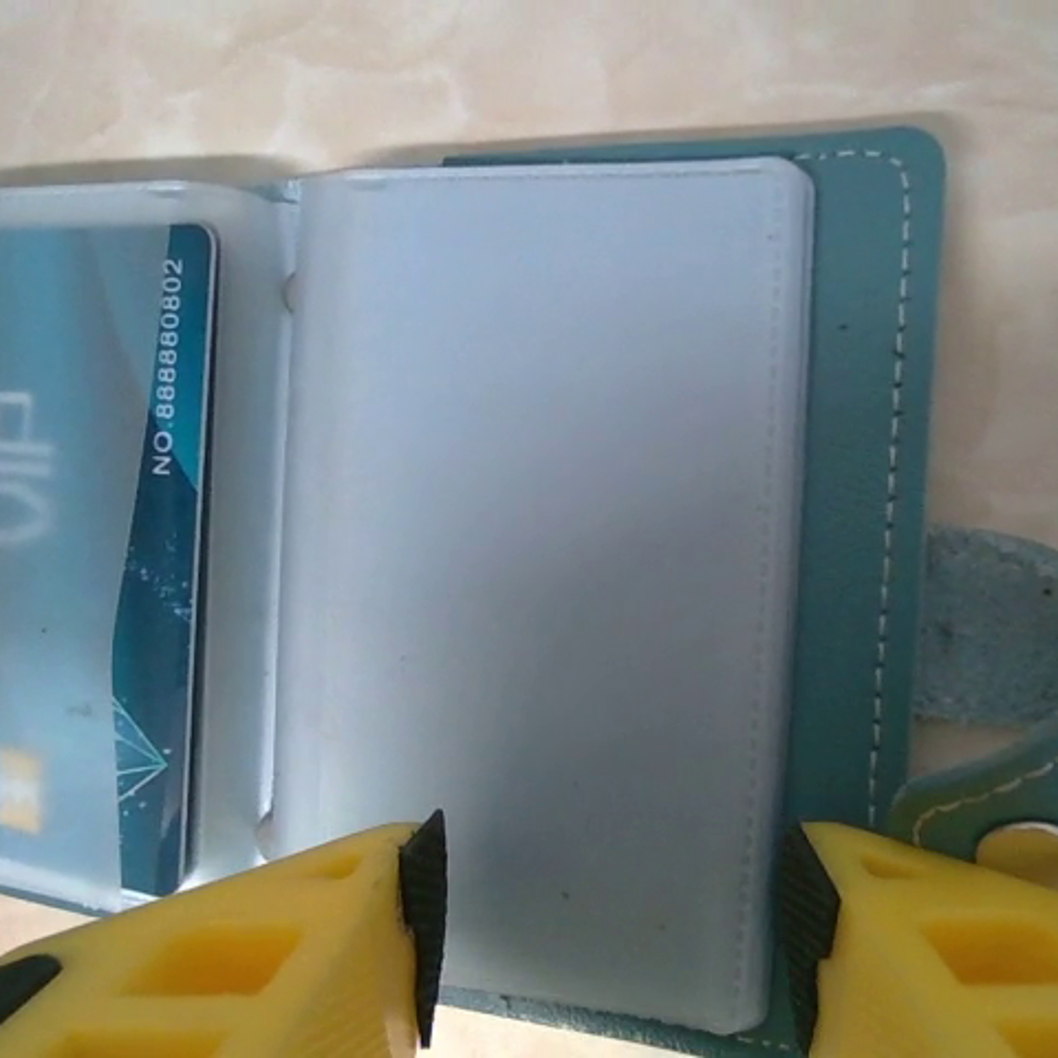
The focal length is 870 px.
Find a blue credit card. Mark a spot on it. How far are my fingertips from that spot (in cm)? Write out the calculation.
Where the fingertips would meet: at (612, 866), depth ≈ 9.3 cm
Blue credit card: at (56, 342), depth ≈ 11.2 cm
Forward = object depth − fingertip depth = 11.2 − 9.3 = 1.9 cm
Right of the fingertips ≈ -7.2 cm
Down from the fingertips ≈ -6.1 cm
Total distance = √(forward² + right² + down²) = √(1.9² + (-7.2)² + (-6.1)²) = 9.6 cm
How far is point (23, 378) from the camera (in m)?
0.11
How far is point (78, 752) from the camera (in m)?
0.11
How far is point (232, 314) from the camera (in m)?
0.11
